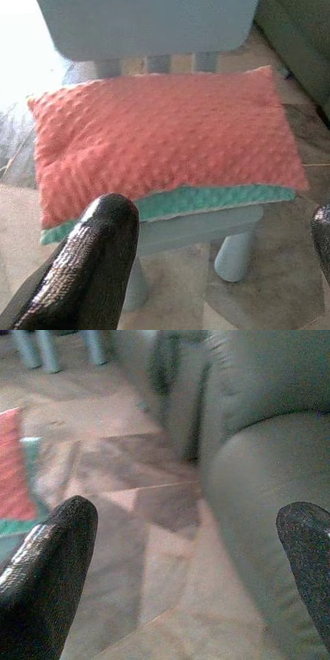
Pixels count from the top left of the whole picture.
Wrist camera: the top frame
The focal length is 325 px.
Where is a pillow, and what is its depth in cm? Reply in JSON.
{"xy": [166, 143], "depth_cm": 45.8}
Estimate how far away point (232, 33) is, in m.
0.585
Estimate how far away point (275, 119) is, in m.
0.535
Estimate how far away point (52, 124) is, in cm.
48.2
